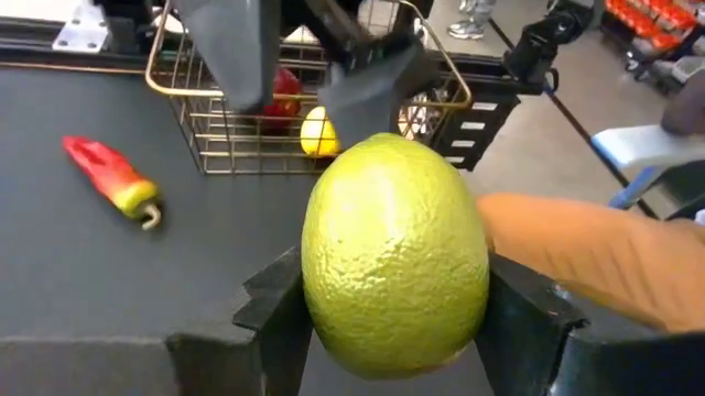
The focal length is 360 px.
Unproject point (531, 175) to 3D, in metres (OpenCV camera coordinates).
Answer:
(0.766, -0.115, 1.546)

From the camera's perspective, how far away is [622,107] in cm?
214.8

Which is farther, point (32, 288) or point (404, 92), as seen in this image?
point (32, 288)

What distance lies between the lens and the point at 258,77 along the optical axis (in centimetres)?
9.4

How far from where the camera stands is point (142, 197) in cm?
30.9

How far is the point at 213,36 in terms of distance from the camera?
0.324ft

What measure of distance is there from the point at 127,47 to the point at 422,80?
0.42 meters

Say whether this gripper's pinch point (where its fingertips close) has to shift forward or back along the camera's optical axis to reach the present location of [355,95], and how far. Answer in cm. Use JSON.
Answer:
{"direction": "forward", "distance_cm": 6.8}

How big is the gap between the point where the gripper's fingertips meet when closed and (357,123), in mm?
84

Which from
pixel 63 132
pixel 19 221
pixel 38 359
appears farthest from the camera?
pixel 63 132

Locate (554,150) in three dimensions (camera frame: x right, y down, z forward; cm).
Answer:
(95.4, -24.8, 169.9)

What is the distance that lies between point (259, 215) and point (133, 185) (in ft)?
0.36

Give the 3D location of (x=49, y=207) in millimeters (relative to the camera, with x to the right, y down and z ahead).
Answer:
(-274, 5, 316)

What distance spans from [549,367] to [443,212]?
33 mm

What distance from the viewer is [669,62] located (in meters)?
2.42

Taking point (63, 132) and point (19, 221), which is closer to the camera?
point (19, 221)

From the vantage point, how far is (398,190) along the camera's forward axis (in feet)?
0.24

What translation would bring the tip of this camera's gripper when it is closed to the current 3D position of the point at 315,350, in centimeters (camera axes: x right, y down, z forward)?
(-4.2, 10.1, 17.7)

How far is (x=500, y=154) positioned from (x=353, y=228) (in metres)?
1.67

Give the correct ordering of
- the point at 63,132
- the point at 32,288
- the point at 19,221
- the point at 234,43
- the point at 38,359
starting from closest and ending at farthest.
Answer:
1. the point at 38,359
2. the point at 234,43
3. the point at 32,288
4. the point at 19,221
5. the point at 63,132

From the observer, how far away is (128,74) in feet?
1.45

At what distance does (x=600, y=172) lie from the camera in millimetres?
1661

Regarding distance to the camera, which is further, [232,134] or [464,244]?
[232,134]

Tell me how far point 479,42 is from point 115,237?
273.2 cm

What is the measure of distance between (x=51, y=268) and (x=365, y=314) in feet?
1.08

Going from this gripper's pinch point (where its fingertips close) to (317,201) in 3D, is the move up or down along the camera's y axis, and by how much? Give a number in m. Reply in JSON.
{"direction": "up", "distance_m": 0.019}

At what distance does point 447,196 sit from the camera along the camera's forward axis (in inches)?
3.00
